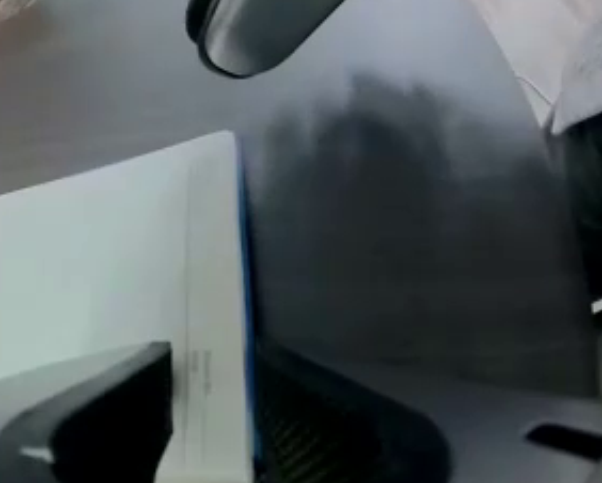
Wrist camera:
deeper object, the point at column 457, row 411 vs the point at column 203, row 146: The point at column 203, row 146.
the point at column 223, row 430 to the point at column 449, row 229 straight line: 4 in.
depth at the point at column 357, row 146: 6 in.
the point at column 282, row 234 camera distance: 5 in.
